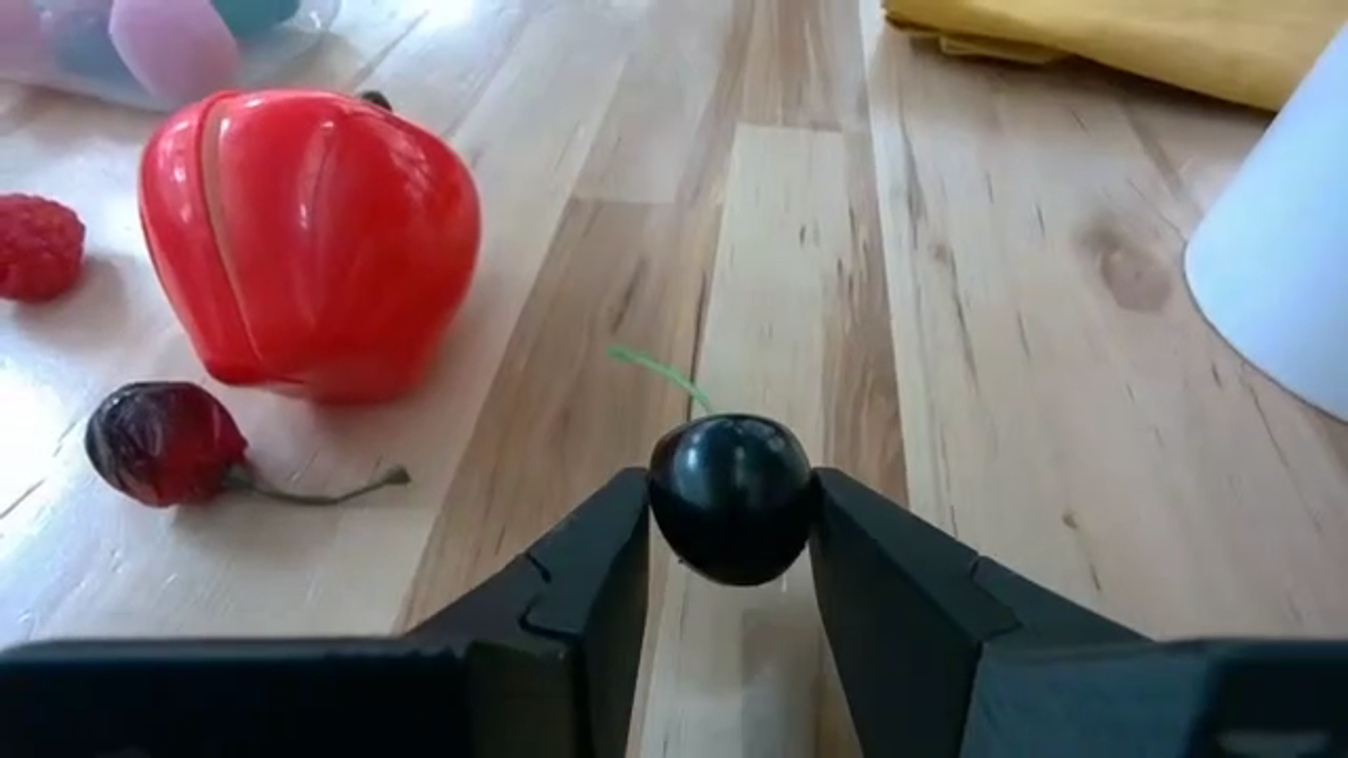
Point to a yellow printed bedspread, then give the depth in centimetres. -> not in view
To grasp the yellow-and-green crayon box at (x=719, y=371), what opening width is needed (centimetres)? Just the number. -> no yellow-and-green crayon box visible
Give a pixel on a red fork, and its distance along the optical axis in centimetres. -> not visible
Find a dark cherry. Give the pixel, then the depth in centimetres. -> (x=729, y=500), 9.4 cm
